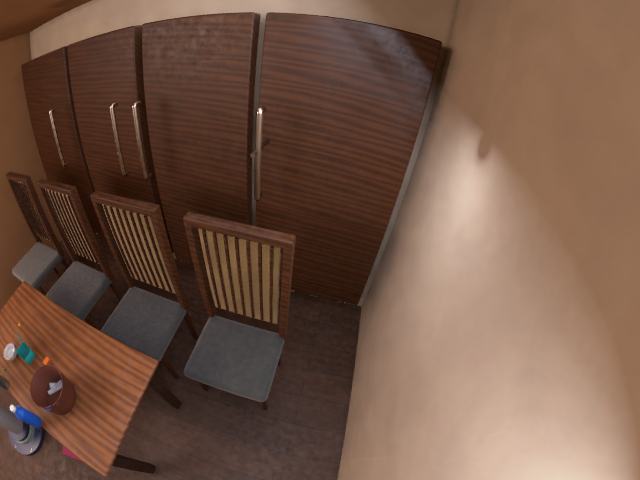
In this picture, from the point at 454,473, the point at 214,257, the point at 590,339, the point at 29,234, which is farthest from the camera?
the point at 29,234

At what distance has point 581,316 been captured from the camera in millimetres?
287

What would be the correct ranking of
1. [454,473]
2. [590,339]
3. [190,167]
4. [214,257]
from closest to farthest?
[590,339] < [454,473] < [214,257] < [190,167]

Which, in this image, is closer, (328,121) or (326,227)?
(328,121)

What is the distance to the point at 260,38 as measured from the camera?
1.331 metres

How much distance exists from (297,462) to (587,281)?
200.7 centimetres

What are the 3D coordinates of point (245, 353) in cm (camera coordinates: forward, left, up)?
(163.6, 47.3, -72.1)

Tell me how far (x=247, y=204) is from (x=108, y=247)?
7.320 feet

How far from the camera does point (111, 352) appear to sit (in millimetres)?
1204

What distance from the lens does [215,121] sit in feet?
4.988

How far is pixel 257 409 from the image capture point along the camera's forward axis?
178.5 cm

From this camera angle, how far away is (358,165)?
5.123 feet

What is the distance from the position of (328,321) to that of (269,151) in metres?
1.602

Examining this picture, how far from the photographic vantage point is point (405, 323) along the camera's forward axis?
3.955 feet

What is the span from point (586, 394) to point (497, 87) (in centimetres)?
84.3

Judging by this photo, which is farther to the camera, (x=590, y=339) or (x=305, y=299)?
(x=305, y=299)

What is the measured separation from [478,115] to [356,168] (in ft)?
2.776

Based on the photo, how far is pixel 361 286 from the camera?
2.194 metres

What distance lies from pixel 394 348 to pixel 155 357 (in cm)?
146.0

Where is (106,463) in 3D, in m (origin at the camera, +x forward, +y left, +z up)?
(0.747, 1.024, -1.071)

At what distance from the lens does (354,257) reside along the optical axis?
2.012 metres

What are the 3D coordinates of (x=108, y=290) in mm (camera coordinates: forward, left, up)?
(2285, 2184, -522)

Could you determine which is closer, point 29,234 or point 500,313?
point 500,313
